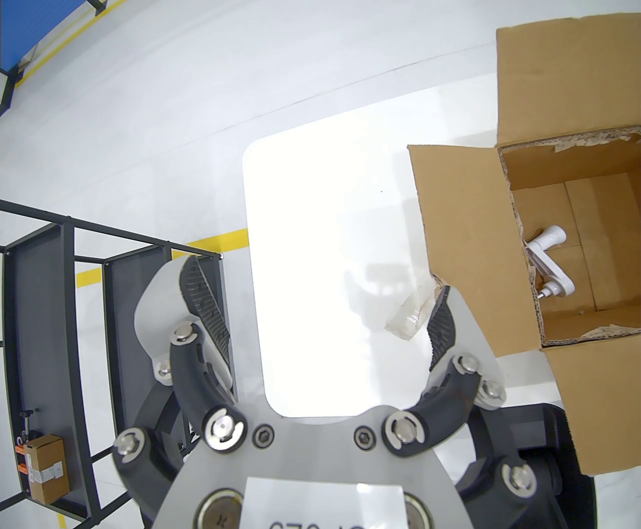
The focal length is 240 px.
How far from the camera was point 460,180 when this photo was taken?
256 millimetres

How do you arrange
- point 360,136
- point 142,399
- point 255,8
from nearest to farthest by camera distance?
1. point 360,136
2. point 142,399
3. point 255,8

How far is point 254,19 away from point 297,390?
202.7cm

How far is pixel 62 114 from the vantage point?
180.3 cm

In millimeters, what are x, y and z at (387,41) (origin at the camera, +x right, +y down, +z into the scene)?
(392, -1163, 1156)

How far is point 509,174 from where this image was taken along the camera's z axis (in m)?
0.334

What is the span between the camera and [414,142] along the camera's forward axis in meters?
0.452

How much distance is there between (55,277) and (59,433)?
431mm

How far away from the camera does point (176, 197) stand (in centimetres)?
136.2

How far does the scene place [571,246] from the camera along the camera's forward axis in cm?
36.4

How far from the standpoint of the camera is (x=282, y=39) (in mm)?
1311

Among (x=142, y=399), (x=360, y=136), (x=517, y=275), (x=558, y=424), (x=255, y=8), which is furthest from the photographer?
(x=255, y=8)

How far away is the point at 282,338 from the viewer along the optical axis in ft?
1.562

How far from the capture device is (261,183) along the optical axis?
525 mm

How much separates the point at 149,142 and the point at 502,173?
73.65 inches

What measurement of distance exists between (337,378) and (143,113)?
2013 mm

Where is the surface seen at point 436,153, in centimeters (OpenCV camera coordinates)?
(13.7, -12.7, 25.6)

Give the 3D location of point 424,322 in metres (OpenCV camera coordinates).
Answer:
(0.199, 0.094, 0.415)

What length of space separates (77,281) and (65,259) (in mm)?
1329

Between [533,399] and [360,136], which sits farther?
[360,136]

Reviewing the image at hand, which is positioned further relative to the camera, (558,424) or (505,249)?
(558,424)

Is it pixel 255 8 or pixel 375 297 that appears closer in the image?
pixel 375 297

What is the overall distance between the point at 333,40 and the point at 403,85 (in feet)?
1.612
